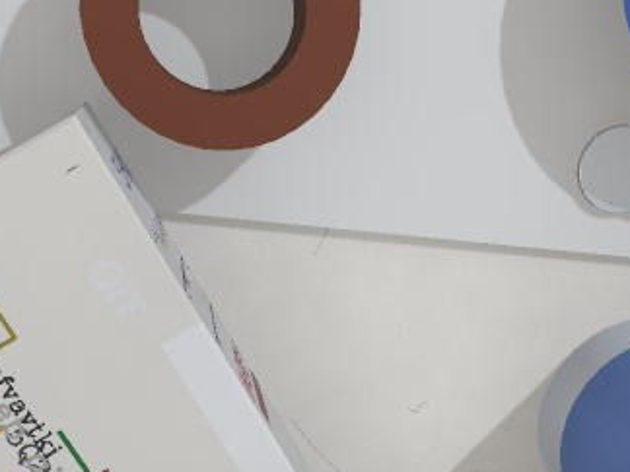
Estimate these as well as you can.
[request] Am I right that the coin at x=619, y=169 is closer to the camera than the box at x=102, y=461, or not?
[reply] No.
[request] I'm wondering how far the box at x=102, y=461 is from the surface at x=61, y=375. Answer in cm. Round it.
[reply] It comes to 2 cm.
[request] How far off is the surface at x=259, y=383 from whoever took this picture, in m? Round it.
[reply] The camera is 0.23 m from the surface at x=259, y=383.
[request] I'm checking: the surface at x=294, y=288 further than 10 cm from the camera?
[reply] Yes.
